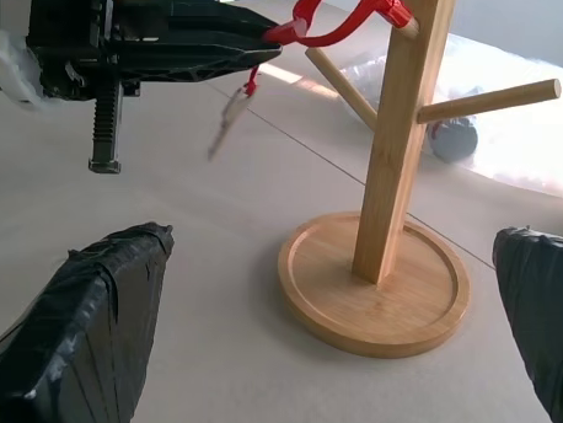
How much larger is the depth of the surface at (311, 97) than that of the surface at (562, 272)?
49.1cm.

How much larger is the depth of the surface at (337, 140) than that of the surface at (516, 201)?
7.3cm.

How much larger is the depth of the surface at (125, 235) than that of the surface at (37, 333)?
3.1cm.

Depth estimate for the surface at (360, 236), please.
29.5cm.

